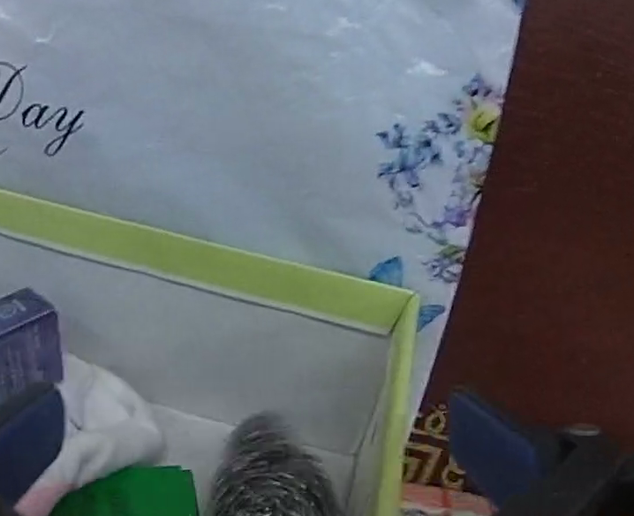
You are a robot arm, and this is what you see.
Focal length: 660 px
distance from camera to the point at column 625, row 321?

24.5 cm

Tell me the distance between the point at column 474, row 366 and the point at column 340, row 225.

8.2 cm

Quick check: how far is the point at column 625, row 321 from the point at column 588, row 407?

4.3 cm

